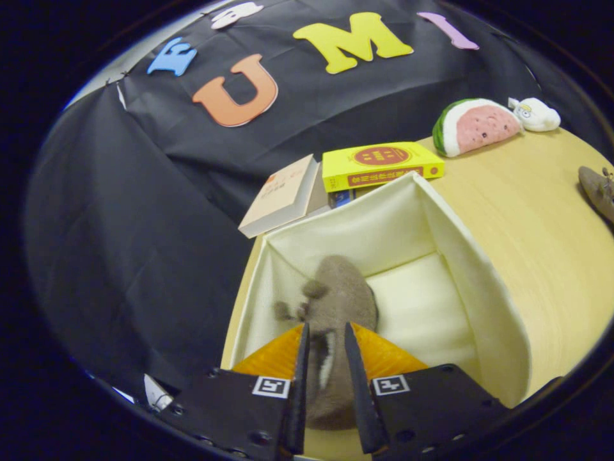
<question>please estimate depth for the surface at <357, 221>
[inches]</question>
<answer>~8.4 inches</answer>
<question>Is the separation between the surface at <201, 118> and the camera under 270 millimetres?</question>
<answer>no</answer>
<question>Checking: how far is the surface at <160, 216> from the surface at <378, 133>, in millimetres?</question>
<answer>~895 millimetres</answer>
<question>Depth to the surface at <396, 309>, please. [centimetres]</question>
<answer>~22.5 centimetres</answer>
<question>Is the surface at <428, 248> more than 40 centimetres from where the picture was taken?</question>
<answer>no</answer>
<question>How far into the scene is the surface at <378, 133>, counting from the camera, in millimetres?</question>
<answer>~637 millimetres</answer>
